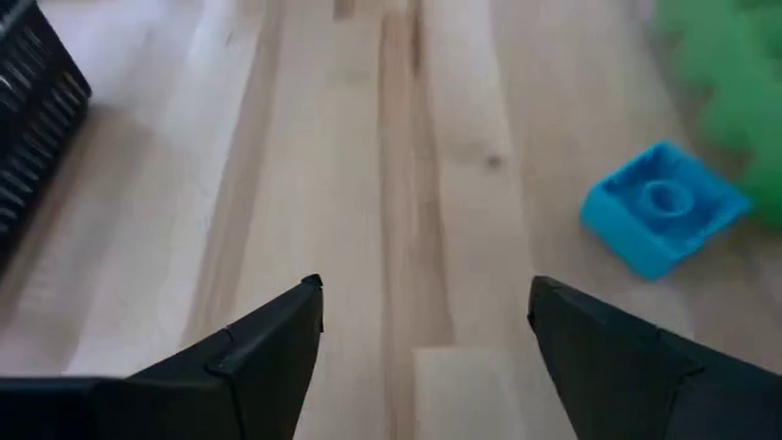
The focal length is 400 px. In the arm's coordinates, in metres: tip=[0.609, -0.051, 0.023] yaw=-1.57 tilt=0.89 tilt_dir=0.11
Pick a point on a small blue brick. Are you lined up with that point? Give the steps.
Small blue brick: pixel (664, 203)
Spot straight below the gripper: (437, 324)
Offset right in the picture: about 0.074 m
Offset up in the picture: about 0.029 m
Picture right, in the arm's axes = (cos(yaw), sin(yaw)) = (cos(-1.57), sin(-1.57)) = (0.001, -1.000)
Picture up, in the arm's axes = (-sin(yaw), cos(yaw)) = (1.000, 0.001)
Move = offset right * picture right + offset up * picture up = 0.074 * (0.001, -1.000) + 0.029 * (1.000, 0.001) = (0.029, -0.074) m
New position = tip + move = (0.609, -0.051) + (0.029, -0.074) = (0.638, -0.125) m
Distance to move = sqrt(0.029^2 + (-0.074)^2) = 0.079 m
Lined up (within 0.02 m)? 0.079 >= 0.02, so no
